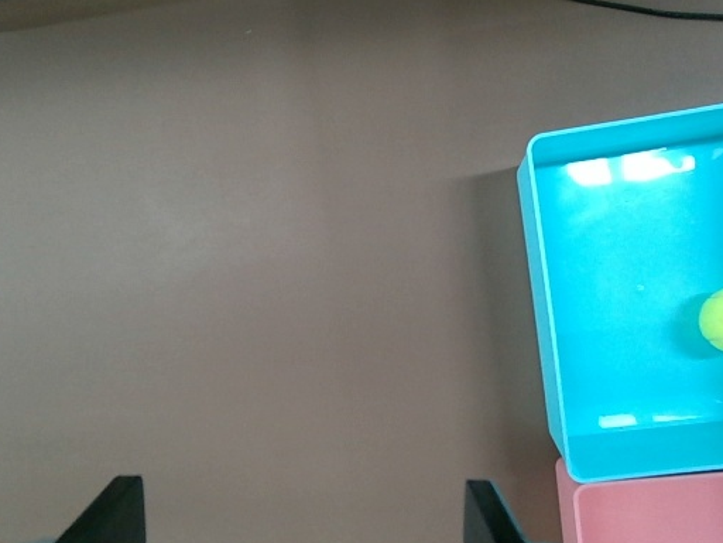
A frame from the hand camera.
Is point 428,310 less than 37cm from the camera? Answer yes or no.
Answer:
no
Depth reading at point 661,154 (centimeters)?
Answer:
roughly 57.4cm
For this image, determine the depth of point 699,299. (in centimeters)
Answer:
roughly 57.2cm
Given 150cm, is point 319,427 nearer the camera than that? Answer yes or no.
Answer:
yes
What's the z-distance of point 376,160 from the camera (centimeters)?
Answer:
roughly 59.8cm
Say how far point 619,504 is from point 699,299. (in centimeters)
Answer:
roughly 22.9cm
